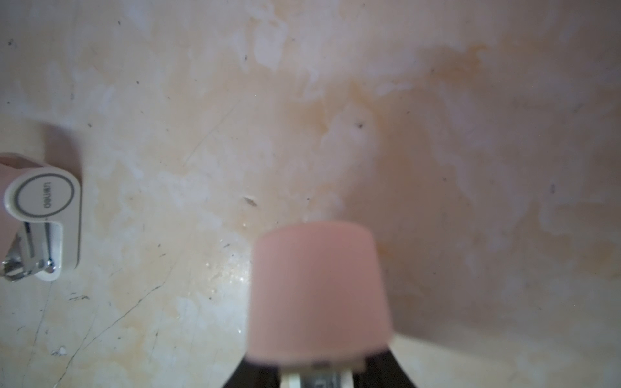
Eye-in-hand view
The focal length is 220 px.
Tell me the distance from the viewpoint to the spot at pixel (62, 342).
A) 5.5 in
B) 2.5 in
A)
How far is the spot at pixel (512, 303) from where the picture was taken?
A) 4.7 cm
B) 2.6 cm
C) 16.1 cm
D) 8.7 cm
D)
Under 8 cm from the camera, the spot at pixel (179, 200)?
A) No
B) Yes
A)
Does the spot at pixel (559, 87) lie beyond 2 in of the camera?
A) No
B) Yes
B)
